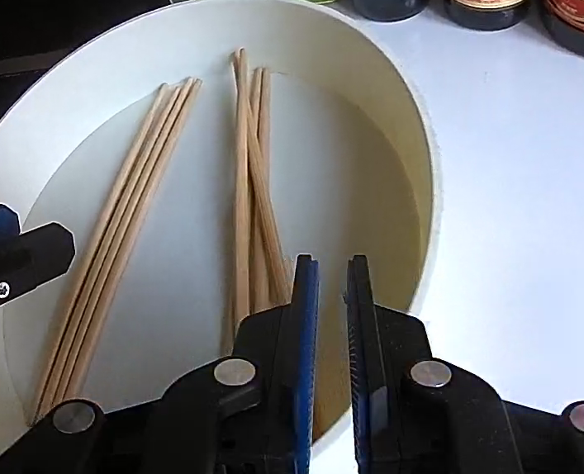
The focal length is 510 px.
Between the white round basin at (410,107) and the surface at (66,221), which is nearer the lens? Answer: white round basin at (410,107)
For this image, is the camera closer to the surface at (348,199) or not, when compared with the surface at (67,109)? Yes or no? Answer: Yes
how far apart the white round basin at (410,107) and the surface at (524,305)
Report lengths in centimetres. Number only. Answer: 11.2
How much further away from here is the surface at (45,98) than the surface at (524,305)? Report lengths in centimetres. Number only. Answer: 7.6
